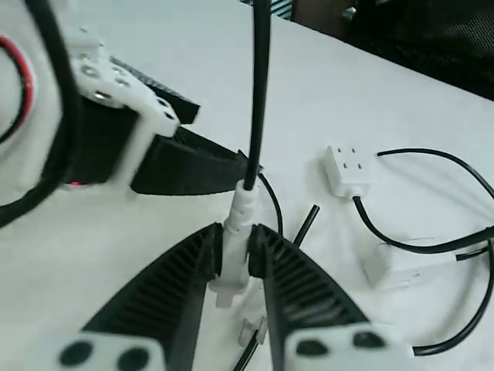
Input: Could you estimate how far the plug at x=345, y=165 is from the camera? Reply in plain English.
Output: It's roughly 27.6cm from the lens.
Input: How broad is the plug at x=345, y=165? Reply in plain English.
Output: I'd put it at 3.2cm.
